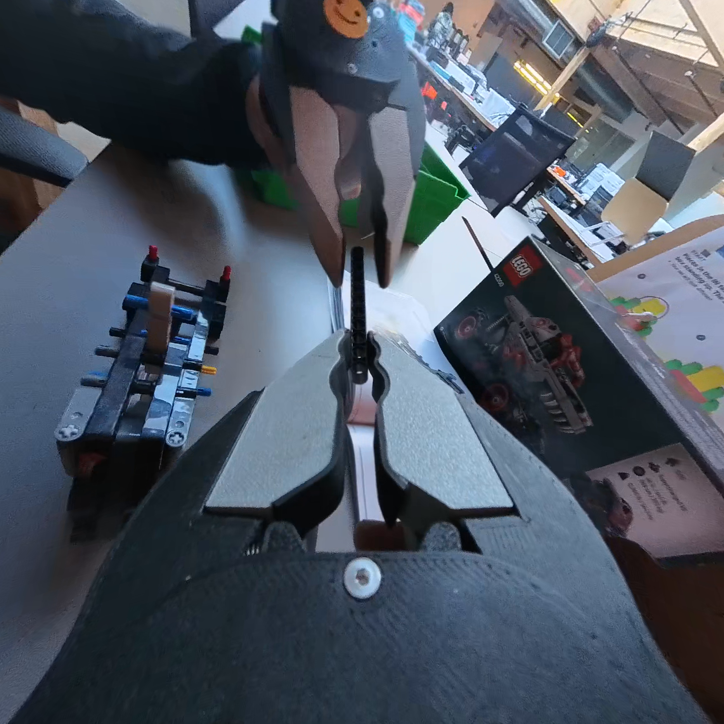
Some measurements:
1. depth from camera for the surface at (163, 308)
Measure in millimetres. Leave out the unit.
128
2. camera to the surface at (226, 546) distance pls
Measure in millimetres. Leave out the unit.
57
3. For the log: distance between the surface at (226, 546) and the surface at (234, 88), in millimetres? Leave out the unit.
311
4. I'm trying to figure out if the surface at (189, 568) or the surface at (6, 534) is closer to the camera. Which?
surface at (189, 568)
5. Need depth of the surface at (234, 88) from the camera. Measure in millimetres. Leave out the unit.
238
